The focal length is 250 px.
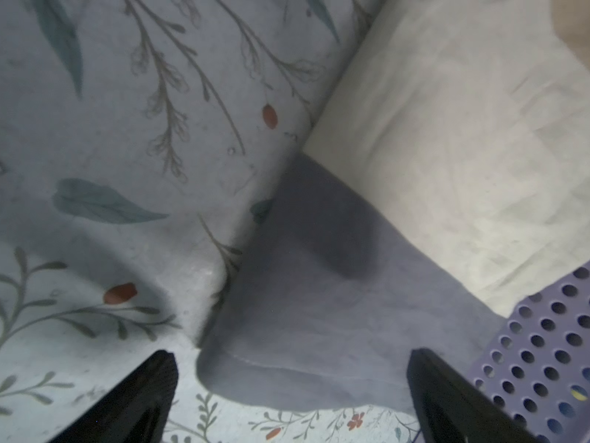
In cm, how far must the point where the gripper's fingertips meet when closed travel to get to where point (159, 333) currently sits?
5.6

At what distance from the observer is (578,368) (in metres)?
0.18

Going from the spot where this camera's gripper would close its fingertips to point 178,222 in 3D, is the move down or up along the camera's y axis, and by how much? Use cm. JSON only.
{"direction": "up", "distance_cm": 5.0}

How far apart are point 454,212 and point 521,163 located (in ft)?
0.14

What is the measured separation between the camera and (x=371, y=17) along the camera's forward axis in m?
0.10

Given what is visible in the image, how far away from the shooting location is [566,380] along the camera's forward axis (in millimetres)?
183

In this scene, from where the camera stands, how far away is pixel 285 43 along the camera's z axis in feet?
0.29

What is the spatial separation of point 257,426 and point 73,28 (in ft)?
0.62

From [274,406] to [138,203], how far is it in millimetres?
134

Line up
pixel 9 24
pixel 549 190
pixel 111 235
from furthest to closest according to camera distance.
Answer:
pixel 549 190
pixel 111 235
pixel 9 24

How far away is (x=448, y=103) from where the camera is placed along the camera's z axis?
0.329ft

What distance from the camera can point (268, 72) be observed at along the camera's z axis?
8.9cm

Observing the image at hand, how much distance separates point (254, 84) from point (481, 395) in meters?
0.11

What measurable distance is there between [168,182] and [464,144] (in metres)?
0.12

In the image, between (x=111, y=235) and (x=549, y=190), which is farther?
(x=549, y=190)

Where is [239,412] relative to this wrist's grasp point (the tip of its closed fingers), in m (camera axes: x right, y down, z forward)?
(-0.029, 0.052, 0.045)

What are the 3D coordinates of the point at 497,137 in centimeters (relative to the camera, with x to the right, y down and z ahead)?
(9.1, -3.5, 11.3)

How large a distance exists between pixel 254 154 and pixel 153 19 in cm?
4.8

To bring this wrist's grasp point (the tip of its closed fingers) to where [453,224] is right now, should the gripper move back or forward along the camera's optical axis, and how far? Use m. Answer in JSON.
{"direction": "forward", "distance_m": 0.028}

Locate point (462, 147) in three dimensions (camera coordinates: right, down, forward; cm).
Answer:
(7.1, -3.0, 10.7)

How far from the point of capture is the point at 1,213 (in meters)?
0.07

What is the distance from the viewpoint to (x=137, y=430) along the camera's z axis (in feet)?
0.26

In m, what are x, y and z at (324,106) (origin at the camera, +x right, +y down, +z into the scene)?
(0.012, -0.044, 0.101)

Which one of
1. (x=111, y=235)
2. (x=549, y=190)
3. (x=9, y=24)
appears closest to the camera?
(x=9, y=24)

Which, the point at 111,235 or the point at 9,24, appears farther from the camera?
the point at 111,235

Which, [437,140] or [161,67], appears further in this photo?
[437,140]

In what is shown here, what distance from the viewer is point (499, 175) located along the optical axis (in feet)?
0.40
